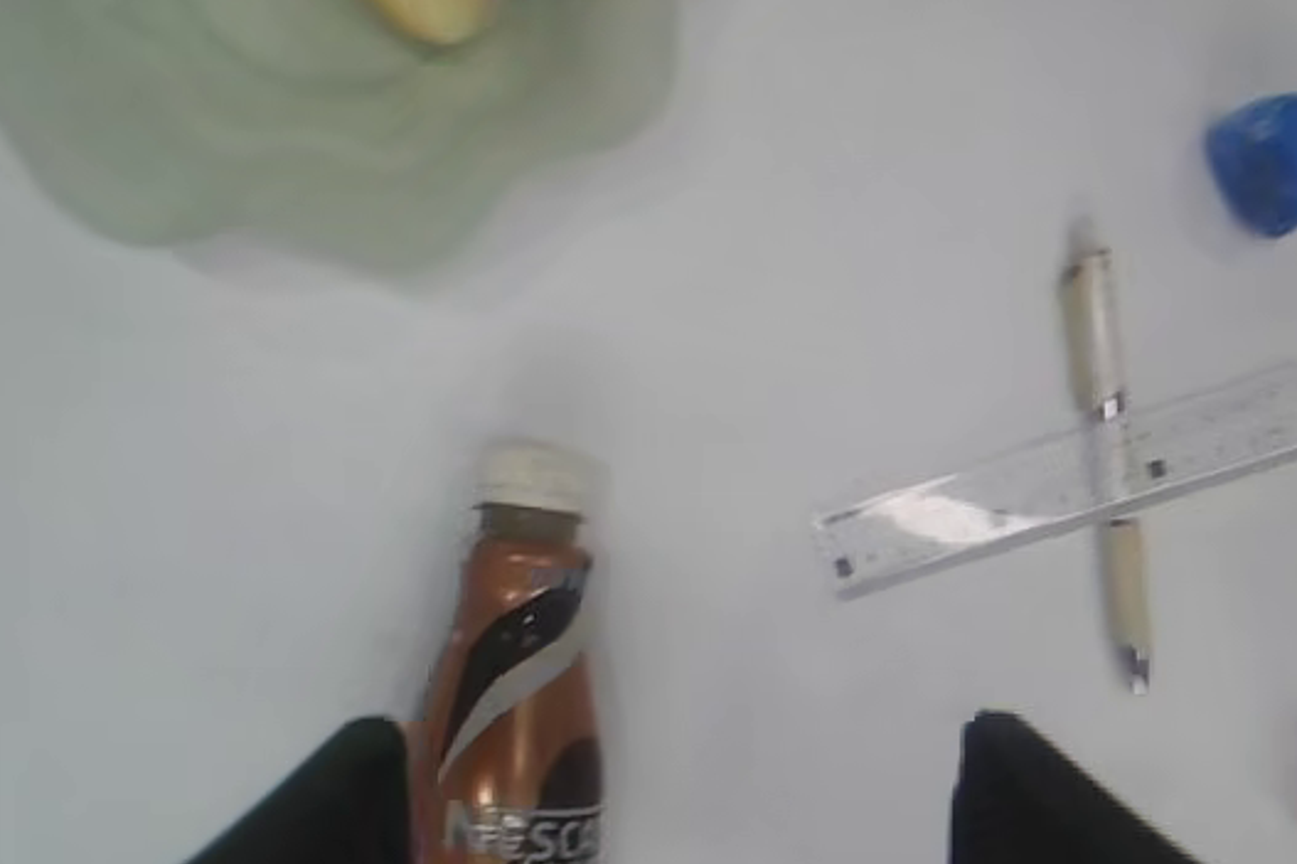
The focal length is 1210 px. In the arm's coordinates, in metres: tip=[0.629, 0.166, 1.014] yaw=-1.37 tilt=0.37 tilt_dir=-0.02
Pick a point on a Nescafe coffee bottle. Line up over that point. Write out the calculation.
Nescafe coffee bottle: at (508, 796)
Where the gripper would land: (603, 583)
Error right in the picture: about -0.025 m
Error up in the picture: about -0.050 m
Picture right, in the arm's axes = (cos(yaw), sin(yaw)) = (cos(-1.37), sin(-1.37)) = (0.199, -0.980)
Picture up, in the arm's axes = (-sin(yaw), cos(yaw)) = (0.980, 0.199)
Move = error right * picture right + error up * picture up = -0.025 * (0.199, -0.980) + (-0.050) * (0.980, 0.199) = (-0.054, 0.015) m
Target = tip + move = (0.629, 0.166) + (-0.054, 0.015) = (0.575, 0.181) m
Length of the move = sqrt((-0.054)^2 + 0.015^2) = 0.056 m
Lined up before moving (within 0.02 m)? 0.056 >= 0.02, so no
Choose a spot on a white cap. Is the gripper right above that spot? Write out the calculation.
White cap: at (542, 476)
Where the gripper would land: (603, 583)
Error right in the picture: about -0.018 m
Error up in the picture: about 0.032 m
Picture right, in the arm's axes = (cos(yaw), sin(yaw)) = (cos(-1.37), sin(-1.37)) = (0.199, -0.980)
Picture up, in the arm's axes = (-sin(yaw), cos(yaw)) = (0.980, 0.199)
Move = error right * picture right + error up * picture up = -0.018 * (0.199, -0.980) + 0.032 * (0.980, 0.199) = (0.028, 0.024) m
Target = tip + move = (0.629, 0.166) + (0.028, 0.024) = (0.657, 0.190) m
Length of the move = sqrt(0.028^2 + 0.024^2) = 0.037 m
Lined up (within 0.02 m)? 0.037 >= 0.02, so no
